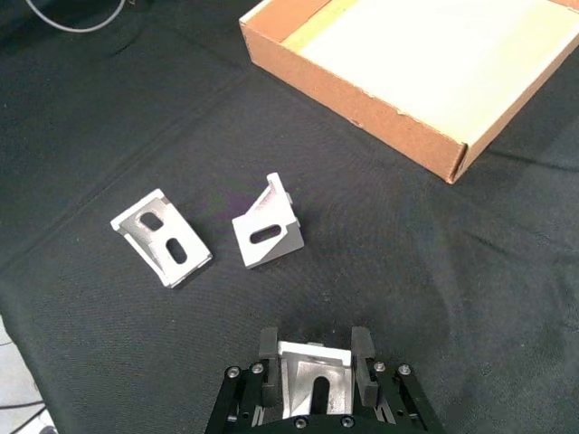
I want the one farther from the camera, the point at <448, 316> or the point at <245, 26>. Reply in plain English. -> Farther: the point at <245, 26>
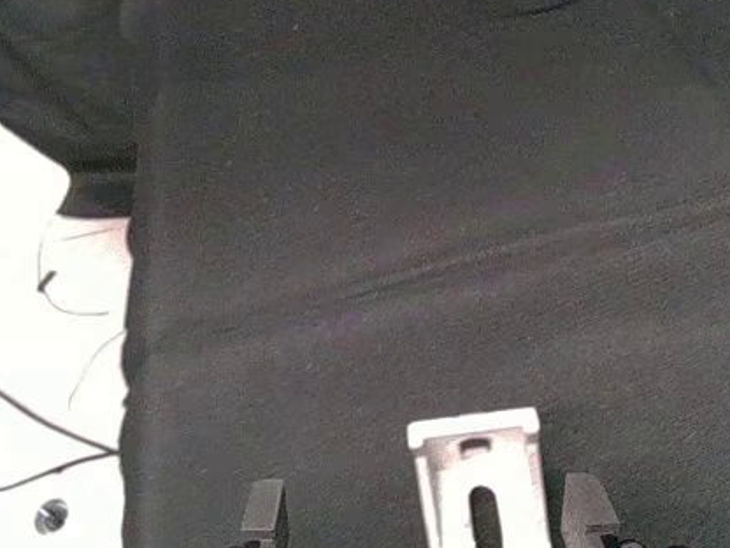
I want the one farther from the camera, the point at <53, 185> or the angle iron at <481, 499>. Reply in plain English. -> Farther: the point at <53, 185>
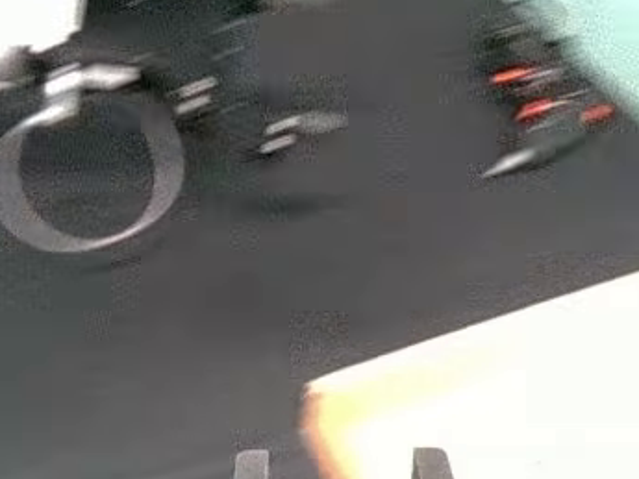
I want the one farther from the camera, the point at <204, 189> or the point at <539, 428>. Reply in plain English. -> Farther: the point at <204, 189>
